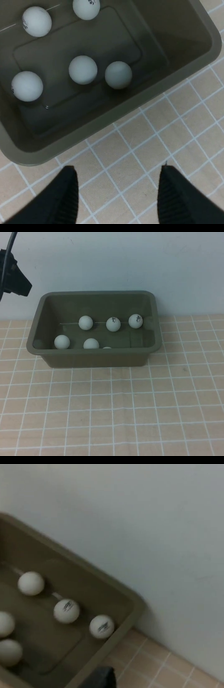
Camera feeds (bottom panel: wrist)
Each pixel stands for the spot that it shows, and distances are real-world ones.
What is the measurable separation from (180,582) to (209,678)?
19.6cm

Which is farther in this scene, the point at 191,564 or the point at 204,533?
the point at 191,564

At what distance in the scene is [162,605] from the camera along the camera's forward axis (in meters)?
0.578

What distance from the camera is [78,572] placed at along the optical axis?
2.046ft

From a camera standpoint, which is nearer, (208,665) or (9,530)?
(208,665)

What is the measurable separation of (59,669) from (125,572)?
0.582ft

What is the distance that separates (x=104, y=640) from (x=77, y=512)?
21.1 centimetres

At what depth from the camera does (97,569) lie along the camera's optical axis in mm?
611

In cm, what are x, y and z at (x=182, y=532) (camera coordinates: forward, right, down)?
(46.7, 8.7, -5.5)

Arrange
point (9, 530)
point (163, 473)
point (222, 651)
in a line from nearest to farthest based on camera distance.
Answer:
point (163, 473), point (222, 651), point (9, 530)

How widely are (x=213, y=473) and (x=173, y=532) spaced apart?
0.334ft

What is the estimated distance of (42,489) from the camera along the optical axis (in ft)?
1.885

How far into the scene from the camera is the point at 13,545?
674 millimetres

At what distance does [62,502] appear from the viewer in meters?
0.567

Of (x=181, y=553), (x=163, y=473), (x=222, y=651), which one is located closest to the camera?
(x=163, y=473)

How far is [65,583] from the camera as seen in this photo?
656 mm

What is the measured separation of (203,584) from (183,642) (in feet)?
0.470

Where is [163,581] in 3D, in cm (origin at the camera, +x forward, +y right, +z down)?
(54.3, 7.4, 0.8)

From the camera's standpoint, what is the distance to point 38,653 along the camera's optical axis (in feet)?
1.963

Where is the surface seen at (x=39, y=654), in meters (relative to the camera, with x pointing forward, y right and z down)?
(0.598, -0.109, 0.120)

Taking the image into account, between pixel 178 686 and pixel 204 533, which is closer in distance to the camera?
pixel 204 533

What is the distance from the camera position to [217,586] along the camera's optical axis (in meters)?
0.487

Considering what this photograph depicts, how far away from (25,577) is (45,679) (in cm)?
17.8
